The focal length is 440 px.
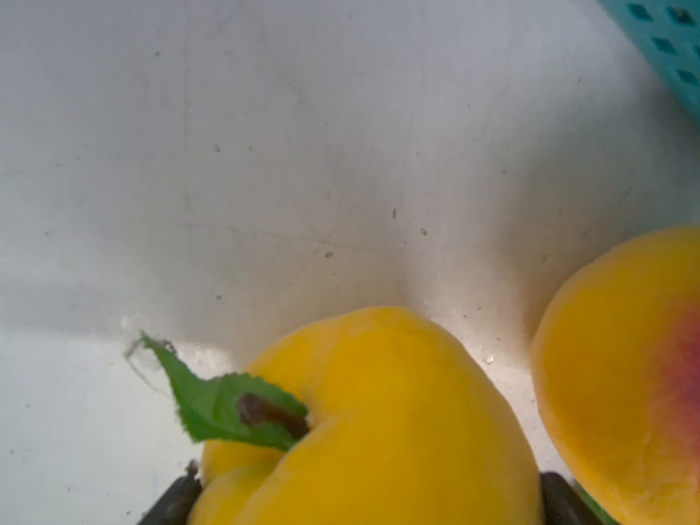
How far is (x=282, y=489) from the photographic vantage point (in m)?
0.068

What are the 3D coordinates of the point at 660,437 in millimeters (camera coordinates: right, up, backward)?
(63, -33, -91)

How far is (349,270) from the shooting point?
12.5cm

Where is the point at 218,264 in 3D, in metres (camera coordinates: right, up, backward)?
(-0.034, 0.000, -0.117)

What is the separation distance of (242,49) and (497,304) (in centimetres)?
10.0

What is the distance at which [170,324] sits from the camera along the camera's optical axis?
0.398ft

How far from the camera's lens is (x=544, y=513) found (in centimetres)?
7.9

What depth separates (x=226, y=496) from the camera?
7.5cm

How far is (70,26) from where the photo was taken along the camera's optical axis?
91mm

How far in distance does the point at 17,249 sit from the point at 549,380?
0.133m

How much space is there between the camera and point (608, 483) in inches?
4.03

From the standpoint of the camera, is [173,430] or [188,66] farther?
[173,430]

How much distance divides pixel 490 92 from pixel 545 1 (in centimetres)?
2.4

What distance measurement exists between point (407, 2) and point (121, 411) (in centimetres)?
12.6

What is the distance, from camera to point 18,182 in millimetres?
100

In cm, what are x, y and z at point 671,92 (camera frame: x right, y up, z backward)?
(9.2, 4.6, -12.3)

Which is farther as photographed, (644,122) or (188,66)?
(644,122)

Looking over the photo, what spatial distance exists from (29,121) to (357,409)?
0.295 feet

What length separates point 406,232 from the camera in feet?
0.406

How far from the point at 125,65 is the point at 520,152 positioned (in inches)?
3.93
